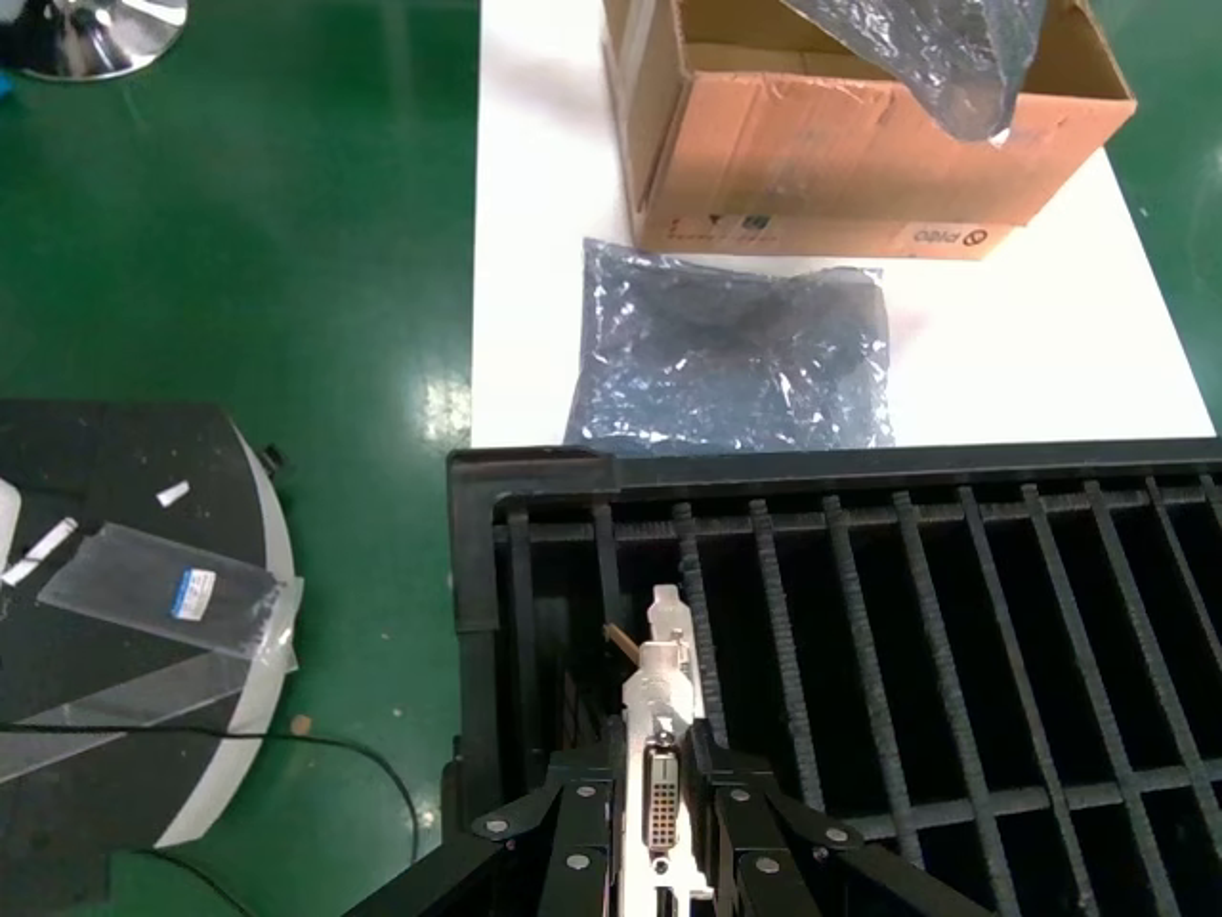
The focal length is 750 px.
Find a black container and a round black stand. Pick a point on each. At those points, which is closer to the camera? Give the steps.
Black container: at (898, 574), depth ≈ 38.4 cm
Round black stand: at (117, 744), depth ≈ 72.8 cm
Depths: 38.4 < 72.8
Closer: black container
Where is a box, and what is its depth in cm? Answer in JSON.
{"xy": [860, 136], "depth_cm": 48.2}
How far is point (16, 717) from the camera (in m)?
0.708
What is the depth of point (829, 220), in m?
0.559
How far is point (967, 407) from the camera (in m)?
0.569
